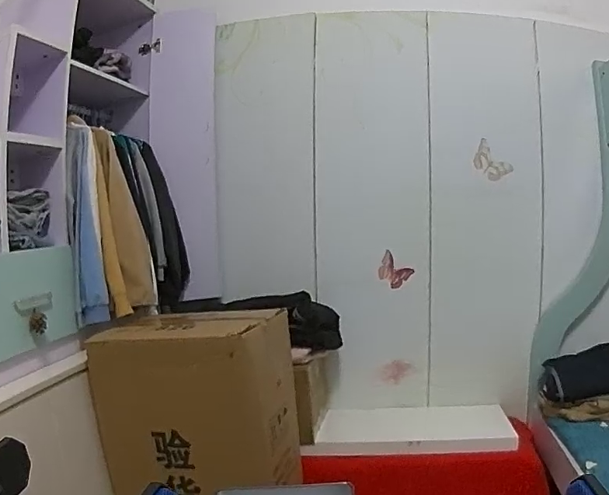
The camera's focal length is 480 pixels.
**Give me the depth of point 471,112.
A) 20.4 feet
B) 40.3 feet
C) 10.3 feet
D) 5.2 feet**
D

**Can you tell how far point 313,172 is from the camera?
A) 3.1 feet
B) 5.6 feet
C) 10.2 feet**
B

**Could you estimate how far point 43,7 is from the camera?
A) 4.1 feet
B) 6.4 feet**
A

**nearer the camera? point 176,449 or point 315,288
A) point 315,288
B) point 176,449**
B

